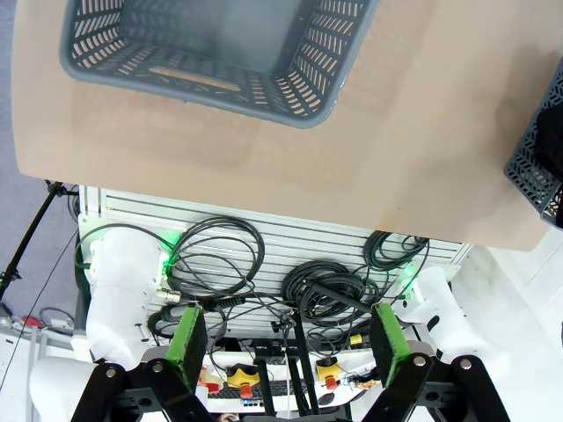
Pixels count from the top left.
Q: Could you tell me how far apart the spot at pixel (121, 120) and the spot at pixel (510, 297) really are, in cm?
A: 202.1 cm
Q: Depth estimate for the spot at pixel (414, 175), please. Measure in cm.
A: 47.0 cm
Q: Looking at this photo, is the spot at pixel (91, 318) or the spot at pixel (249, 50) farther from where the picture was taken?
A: the spot at pixel (91, 318)
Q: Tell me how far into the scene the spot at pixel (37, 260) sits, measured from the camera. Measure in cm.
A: 148.0 cm
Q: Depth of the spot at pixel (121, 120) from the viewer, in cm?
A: 34.2 cm
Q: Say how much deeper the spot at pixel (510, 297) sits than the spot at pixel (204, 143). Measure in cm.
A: 110.3 cm
